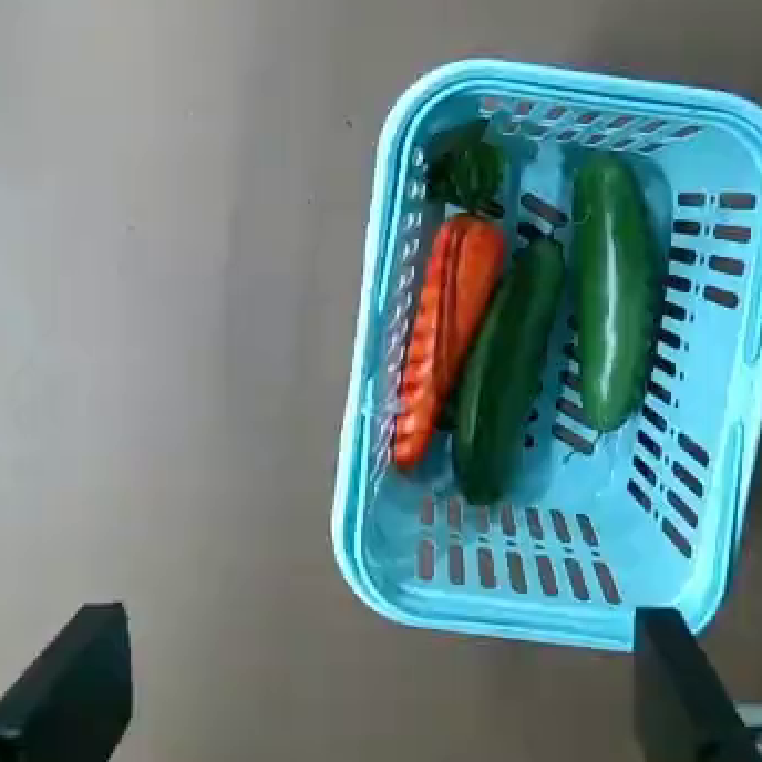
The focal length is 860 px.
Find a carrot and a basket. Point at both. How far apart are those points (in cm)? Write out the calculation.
Carrot: at (468, 249), depth ~ 50.6 cm
Basket: at (616, 521), depth ~ 53.3 cm
Difference across the image ~ 19.2 cm
Depth difference = 53.3 - 50.6 = 2.7 cm
Total distance = sqrt(difference across the image**2 + depth difference**2) = sqrt(19.2**2 + 2.7**2) = 19.4 cm
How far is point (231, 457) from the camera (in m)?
0.57
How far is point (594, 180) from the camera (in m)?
0.52
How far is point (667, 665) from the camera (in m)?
0.12
